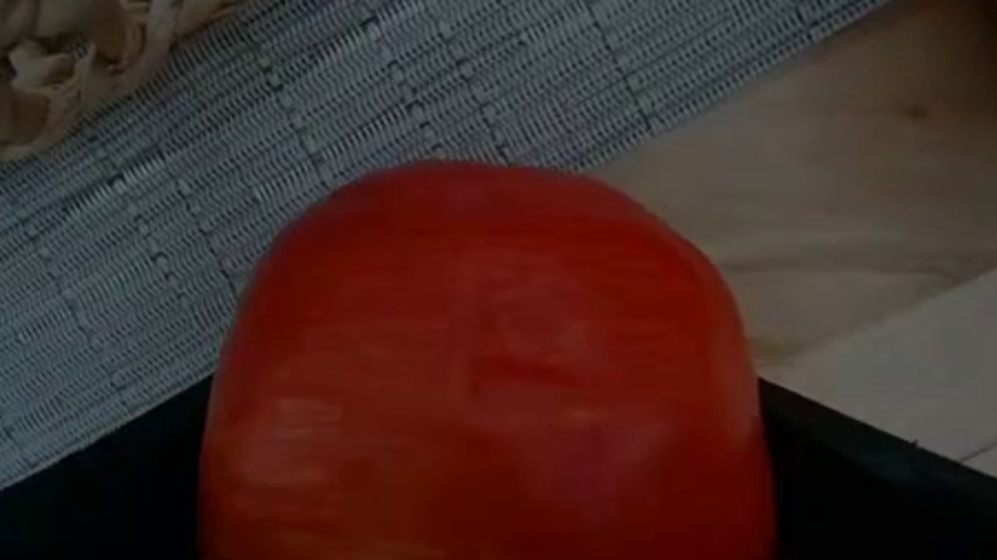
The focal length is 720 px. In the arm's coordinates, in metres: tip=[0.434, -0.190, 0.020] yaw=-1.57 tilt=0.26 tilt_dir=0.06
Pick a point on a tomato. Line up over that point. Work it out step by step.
Tomato: pixel (489, 479)
Going straight down, the gripper lands at: (485, 397)
Gap right in the picture: about -0.003 m
Gap up in the picture: about 0.003 m
Picture right, in the arm's axes = (cos(yaw), sin(yaw)) = (cos(-1.57), sin(-1.57)) = (0.001, -1.000)
Picture up, in the arm's axes = (-sin(yaw), cos(yaw)) = (1.000, 0.001)
Move = gap right * picture right + gap up * picture up = -0.003 * (0.001, -1.000) + 0.003 * (1.000, 0.001) = (0.003, 0.003) m
New position = tip + move = (0.434, -0.190) + (0.003, 0.003) = (0.437, -0.187) m
Length of the move = sqrt(0.003^2 + 0.003^2) = 0.004 m
Already lined up (within 0.02 m)? 0.004 < 0.02, so yes
